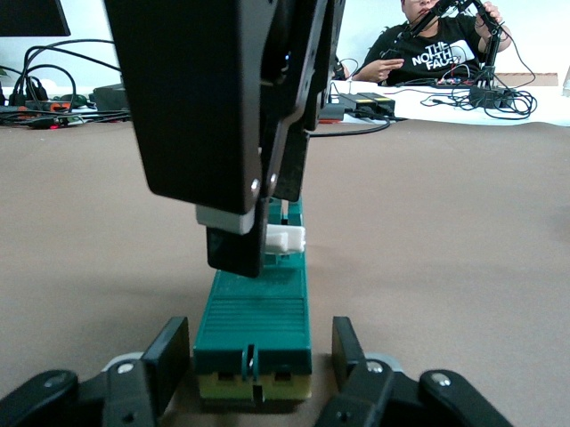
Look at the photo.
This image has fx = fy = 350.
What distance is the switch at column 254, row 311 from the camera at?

14.0 centimeters.

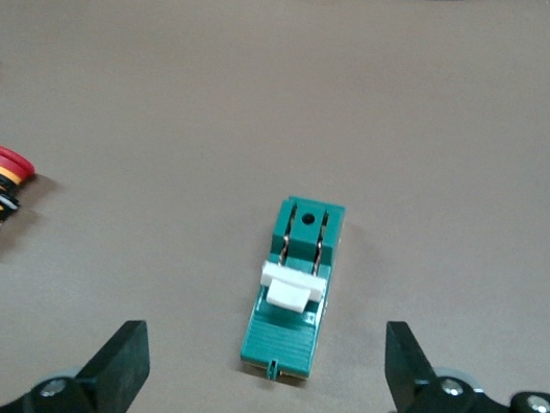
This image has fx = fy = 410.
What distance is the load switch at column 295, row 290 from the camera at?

23.5 centimeters.

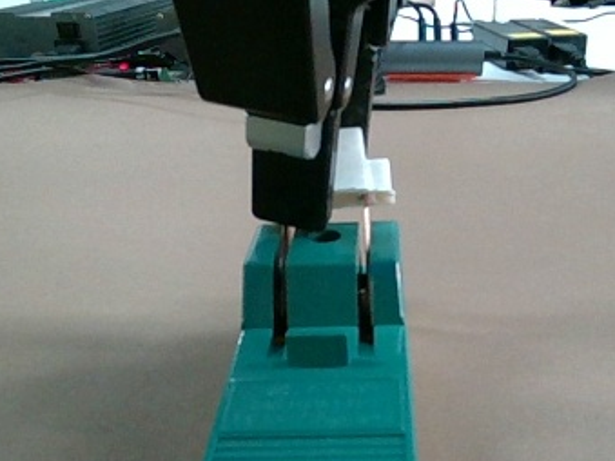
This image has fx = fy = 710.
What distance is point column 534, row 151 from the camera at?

42.1 centimeters.

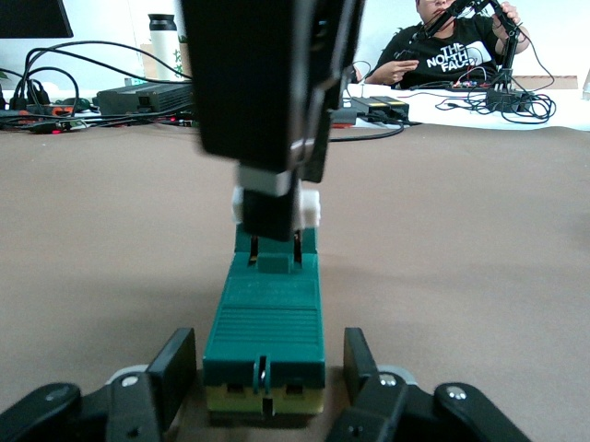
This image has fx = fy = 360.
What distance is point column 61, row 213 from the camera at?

30.8 centimeters.

